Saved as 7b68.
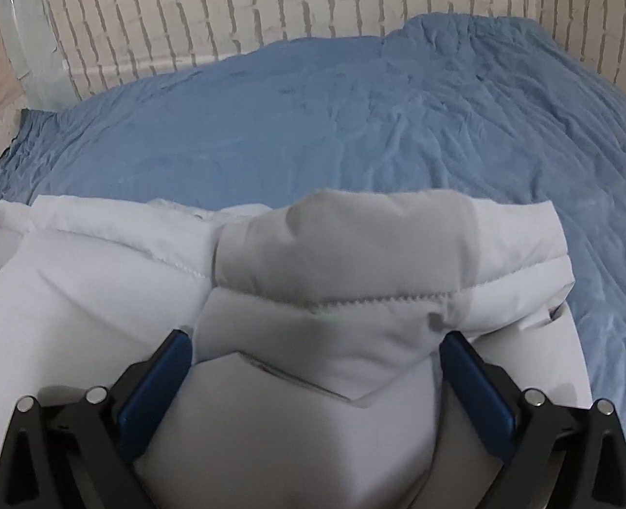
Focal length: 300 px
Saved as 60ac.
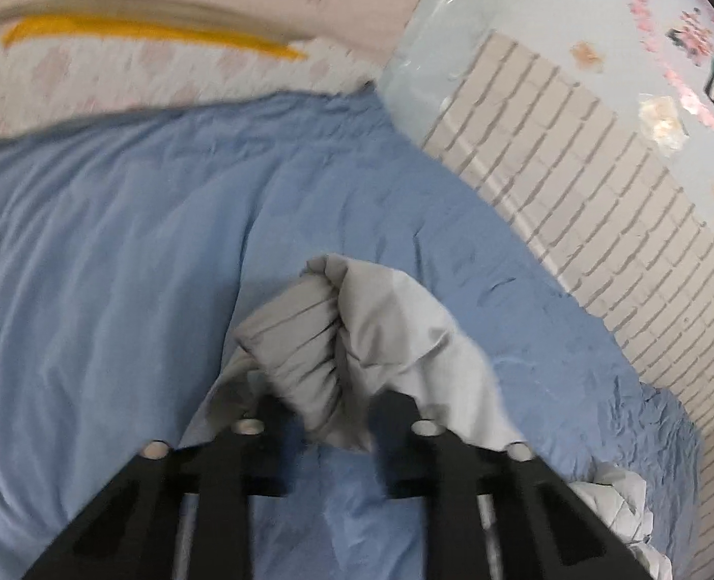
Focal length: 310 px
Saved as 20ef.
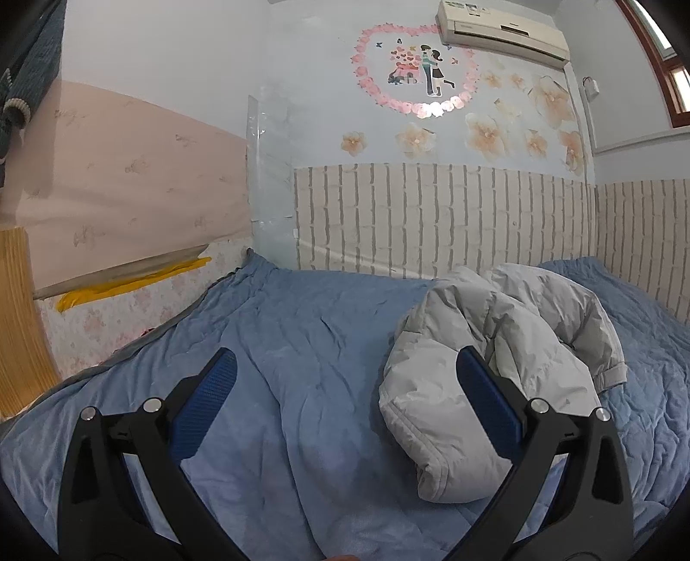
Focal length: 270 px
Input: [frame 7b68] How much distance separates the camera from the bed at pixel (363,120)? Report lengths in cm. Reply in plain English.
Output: Close to 40.6 centimetres.
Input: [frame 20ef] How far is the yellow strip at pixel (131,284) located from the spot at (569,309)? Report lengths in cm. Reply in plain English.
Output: It's about 124.4 centimetres.
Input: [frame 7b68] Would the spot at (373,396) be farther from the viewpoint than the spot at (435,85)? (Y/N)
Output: N
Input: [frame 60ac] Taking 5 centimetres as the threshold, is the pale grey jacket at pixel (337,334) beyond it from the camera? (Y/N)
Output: Y
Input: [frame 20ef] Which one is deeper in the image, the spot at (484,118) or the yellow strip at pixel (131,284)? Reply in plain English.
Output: The spot at (484,118), I'd say.
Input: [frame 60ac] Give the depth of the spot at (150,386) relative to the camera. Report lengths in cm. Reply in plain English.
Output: Around 18.1 centimetres.
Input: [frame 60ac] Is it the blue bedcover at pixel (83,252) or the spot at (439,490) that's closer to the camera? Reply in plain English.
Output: Closer: the spot at (439,490)
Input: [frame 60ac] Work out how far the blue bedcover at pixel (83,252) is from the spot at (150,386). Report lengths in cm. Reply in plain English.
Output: Straight line: 16.5 centimetres.
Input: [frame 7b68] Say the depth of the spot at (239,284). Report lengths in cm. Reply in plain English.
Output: I'd say 11.9 centimetres.
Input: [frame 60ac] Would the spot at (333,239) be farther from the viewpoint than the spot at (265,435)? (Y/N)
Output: Y
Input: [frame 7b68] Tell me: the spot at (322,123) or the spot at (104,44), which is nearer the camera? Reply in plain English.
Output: The spot at (322,123), I think.
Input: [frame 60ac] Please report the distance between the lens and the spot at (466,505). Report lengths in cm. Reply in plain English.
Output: 5.0 centimetres, roughly.
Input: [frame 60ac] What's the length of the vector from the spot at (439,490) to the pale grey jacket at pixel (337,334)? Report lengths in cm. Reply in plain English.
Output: Straight line: 6.7 centimetres.
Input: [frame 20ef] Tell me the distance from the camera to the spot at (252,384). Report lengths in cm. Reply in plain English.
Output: Close to 49.5 centimetres.
